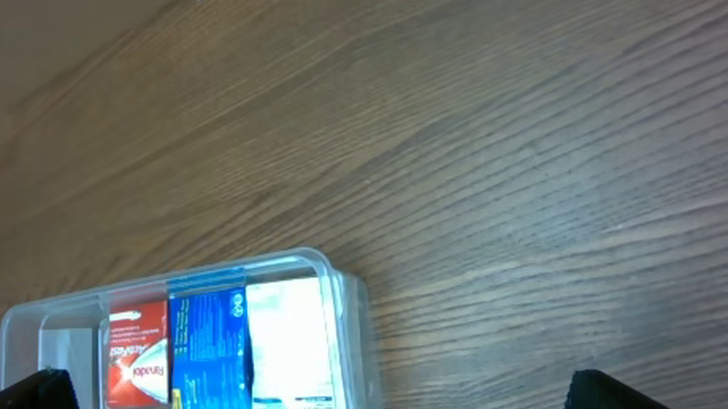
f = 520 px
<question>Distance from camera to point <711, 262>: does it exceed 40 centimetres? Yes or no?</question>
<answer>no</answer>
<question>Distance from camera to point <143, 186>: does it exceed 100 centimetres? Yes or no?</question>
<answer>no</answer>
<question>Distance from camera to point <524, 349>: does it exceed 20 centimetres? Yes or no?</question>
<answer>yes</answer>
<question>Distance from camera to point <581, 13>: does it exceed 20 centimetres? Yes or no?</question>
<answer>yes</answer>
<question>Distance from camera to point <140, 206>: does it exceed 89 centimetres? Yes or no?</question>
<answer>no</answer>
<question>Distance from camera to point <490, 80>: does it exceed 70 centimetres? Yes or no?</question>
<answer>no</answer>
